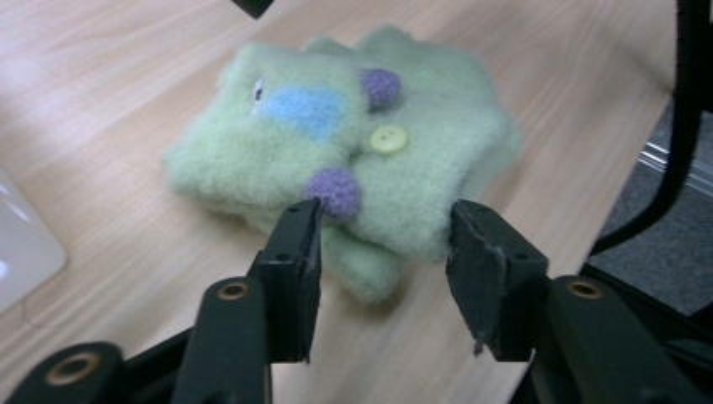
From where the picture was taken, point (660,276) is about 70 centimetres away.
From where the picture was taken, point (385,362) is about 11 centimetres away.
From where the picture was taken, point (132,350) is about 11 centimetres away.
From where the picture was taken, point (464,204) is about 9 centimetres away.
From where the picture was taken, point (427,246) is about 9 centimetres away.
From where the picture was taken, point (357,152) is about 12 centimetres away.
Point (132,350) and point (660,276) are 88 centimetres apart.
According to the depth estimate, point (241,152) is 12 centimetres from the camera.
